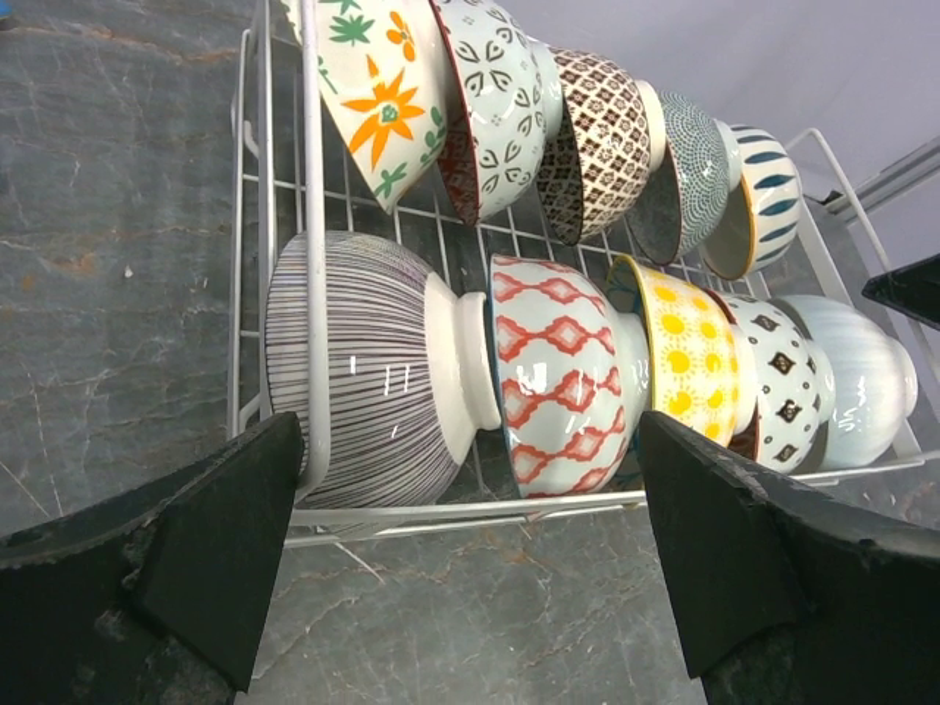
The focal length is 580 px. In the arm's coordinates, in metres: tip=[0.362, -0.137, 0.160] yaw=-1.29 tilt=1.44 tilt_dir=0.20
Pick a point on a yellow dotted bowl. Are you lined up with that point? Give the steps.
Yellow dotted bowl: at (693, 360)
Where the gripper would land if lowered vertically: (400, 474)
Error right in the image ≈ 0.109 m
Error up in the image ≈ 0.055 m
Image right, in the arm's axes = (cos(yaw), sin(yaw)) = (cos(-1.29), sin(-1.29)) = (0.277, -0.961)
Image up, in the arm's axes = (-sin(yaw), cos(yaw)) = (0.961, 0.277)
Move = error right · image right + error up · image up = 0.109 · (0.277, -0.961) + 0.055 · (0.961, 0.277) = (0.083, -0.090) m
New position = tip + move = (0.362, -0.137) + (0.083, -0.090) = (0.445, -0.227) m
Length of the move = √(0.083² + (-0.090)²) = 0.122 m
Lined up (within 0.02 m)? 0.122 ≥ 0.02, so no
